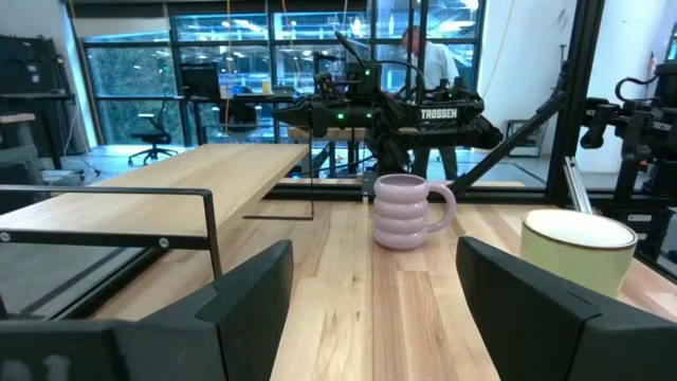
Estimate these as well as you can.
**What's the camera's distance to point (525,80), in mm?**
4004 millimeters

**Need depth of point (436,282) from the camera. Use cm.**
46.0 centimeters

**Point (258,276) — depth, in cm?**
7.8 centimeters

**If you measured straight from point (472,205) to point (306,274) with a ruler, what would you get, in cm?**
43.9 centimeters

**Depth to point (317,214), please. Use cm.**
70.3 centimeters

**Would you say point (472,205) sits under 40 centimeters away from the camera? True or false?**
False

